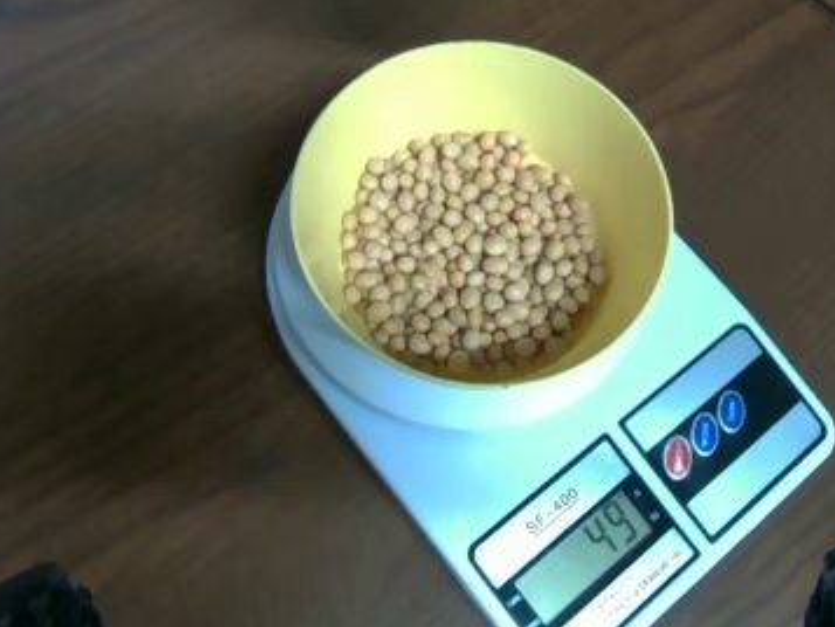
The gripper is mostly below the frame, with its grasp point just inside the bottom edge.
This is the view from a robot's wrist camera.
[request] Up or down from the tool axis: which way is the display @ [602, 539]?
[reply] Down
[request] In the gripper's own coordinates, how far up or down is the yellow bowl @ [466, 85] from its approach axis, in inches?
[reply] Up: 1.4 in
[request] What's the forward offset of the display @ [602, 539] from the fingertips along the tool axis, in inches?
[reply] 5.5 in
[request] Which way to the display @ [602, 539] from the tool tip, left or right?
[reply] Right
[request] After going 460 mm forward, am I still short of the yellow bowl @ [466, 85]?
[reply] Nope
